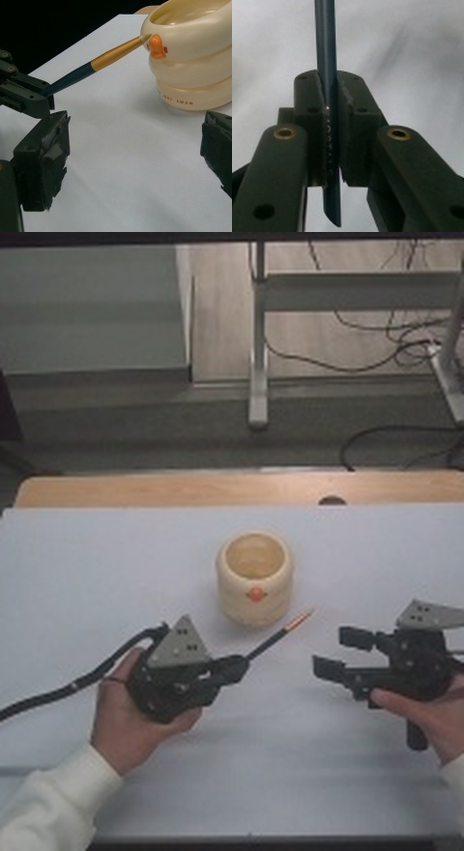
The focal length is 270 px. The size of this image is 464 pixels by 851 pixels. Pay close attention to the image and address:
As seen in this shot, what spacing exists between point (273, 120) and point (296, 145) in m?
0.142

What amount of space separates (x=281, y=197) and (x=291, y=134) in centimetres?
2.4

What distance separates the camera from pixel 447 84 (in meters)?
0.256

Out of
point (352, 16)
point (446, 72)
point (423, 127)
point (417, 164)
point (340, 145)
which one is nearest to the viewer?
point (417, 164)

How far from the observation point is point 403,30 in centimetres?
29.5

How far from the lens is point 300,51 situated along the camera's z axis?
0.252 m

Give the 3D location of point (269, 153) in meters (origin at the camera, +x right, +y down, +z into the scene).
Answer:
(-0.019, 0.009, 0.062)

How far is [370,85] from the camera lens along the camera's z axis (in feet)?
0.787

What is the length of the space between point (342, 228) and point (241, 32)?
20.5 cm

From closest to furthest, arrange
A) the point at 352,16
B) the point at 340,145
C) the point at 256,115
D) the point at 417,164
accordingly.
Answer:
the point at 417,164 < the point at 340,145 < the point at 256,115 < the point at 352,16

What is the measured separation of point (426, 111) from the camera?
0.765 ft

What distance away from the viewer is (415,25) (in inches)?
11.98

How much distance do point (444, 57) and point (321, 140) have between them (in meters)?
0.233

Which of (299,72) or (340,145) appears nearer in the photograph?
(340,145)

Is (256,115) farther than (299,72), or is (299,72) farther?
(299,72)

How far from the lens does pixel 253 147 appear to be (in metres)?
0.185

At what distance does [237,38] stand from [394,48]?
15.5 cm

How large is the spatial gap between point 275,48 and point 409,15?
0.159 metres

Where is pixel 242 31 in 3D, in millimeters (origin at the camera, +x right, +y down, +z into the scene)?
(-106, -85, 256)

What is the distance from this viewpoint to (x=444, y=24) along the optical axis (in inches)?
12.33

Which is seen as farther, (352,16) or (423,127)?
(352,16)

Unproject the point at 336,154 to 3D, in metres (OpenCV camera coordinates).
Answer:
(-0.004, 0.013, 0.091)

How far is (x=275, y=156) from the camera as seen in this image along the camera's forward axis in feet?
0.202
